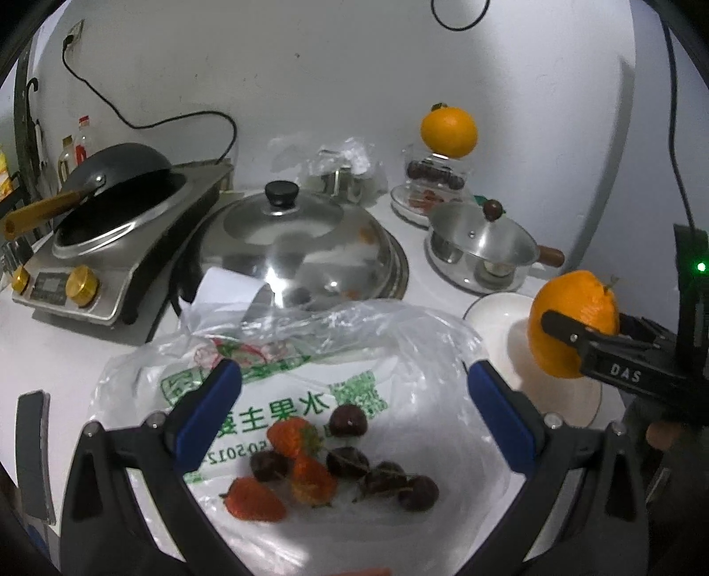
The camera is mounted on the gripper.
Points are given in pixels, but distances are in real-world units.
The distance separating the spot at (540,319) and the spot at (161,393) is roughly 321 millimetres.
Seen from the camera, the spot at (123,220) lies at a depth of 247 millimetres.
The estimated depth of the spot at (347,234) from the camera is 305 millimetres.
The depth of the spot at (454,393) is 180 millimetres.
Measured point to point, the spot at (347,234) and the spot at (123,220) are 293 millimetres apart.
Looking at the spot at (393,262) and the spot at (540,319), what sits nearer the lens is the spot at (540,319).
